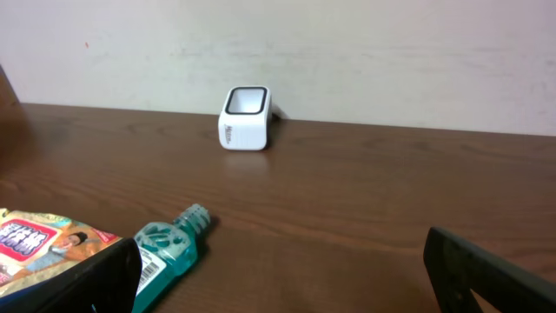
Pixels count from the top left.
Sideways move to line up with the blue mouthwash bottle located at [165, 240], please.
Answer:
About 112mm left.
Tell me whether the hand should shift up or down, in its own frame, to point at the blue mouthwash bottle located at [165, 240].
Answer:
You'd move down.
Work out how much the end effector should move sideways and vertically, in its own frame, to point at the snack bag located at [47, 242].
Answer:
You'd move 242mm left and 135mm down.
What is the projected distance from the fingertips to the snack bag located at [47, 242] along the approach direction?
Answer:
157mm or so.
